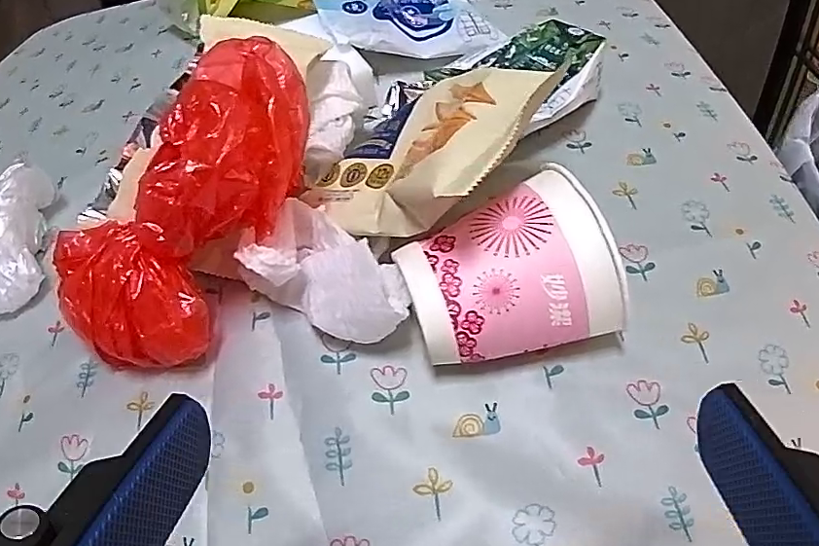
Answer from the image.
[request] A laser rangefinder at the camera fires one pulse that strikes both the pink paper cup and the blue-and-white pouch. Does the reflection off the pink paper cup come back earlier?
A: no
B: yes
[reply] B
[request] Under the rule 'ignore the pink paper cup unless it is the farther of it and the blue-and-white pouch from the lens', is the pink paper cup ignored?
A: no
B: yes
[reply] B
